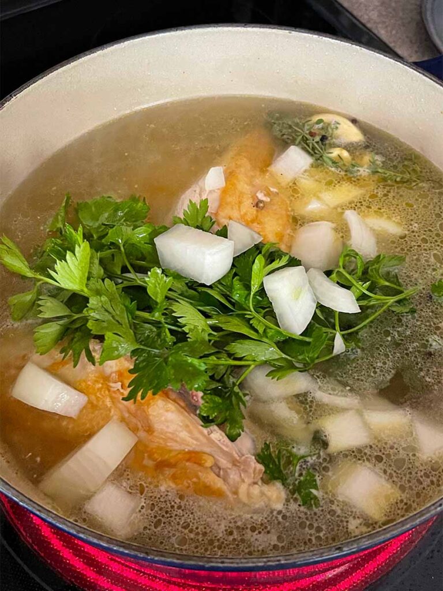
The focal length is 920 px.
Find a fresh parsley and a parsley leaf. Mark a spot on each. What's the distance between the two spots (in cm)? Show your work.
Fresh parsley: pixel (289, 472), depth ~ 44.9 cm
Parsley leaf: pixel (224, 408), depth ~ 43.7 cm
Offset across the image ~ 4.6 cm
Depth offset = 44.9 - 43.7 = 1.2 cm
Total distance = sqrt(offset across the image**2 + depth offset**2) = sqrt(4.6**2 + 1.2**2) = 4.8 cm
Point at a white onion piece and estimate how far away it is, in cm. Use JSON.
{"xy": [89, 466], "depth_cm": 45.1}
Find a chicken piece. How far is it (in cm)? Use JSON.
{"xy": [157, 433], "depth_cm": 46.0}
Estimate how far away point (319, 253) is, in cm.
53.4
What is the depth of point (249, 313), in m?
0.46
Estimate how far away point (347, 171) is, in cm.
59.2
